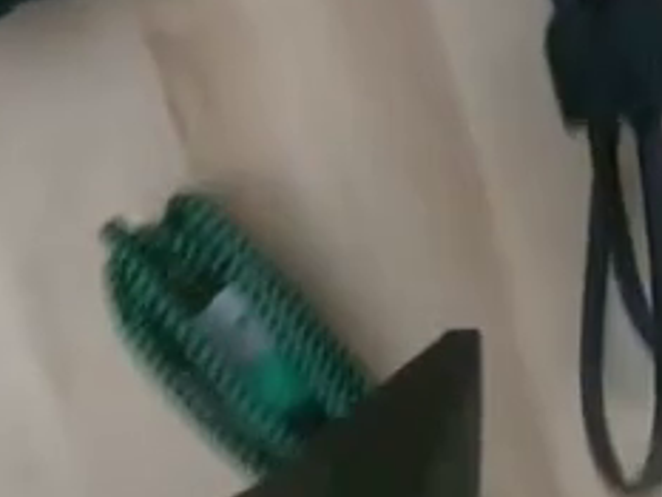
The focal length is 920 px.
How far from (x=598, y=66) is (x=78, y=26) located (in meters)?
0.091

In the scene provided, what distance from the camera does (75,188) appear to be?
177 millimetres

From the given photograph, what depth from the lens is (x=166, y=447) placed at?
0.603ft

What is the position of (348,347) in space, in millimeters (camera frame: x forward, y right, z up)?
(161, 4, -17)

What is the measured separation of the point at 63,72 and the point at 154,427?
0.218 ft

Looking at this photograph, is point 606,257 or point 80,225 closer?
point 606,257

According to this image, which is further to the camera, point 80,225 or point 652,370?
point 80,225

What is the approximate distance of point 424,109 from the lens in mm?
144

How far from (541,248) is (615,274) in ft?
0.040

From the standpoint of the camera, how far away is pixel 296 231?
6.29 inches

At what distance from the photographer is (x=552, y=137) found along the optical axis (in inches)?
5.38

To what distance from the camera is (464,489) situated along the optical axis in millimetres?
86

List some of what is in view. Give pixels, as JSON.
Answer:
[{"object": "black cable", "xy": [609, 63]}]

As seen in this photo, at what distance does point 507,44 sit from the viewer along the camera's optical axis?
0.136m

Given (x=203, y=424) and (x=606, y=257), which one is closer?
(x=606, y=257)

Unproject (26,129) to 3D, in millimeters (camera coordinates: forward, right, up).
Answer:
(178, -53, 22)

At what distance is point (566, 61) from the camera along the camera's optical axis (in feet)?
0.414

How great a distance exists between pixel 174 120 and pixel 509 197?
0.195 ft
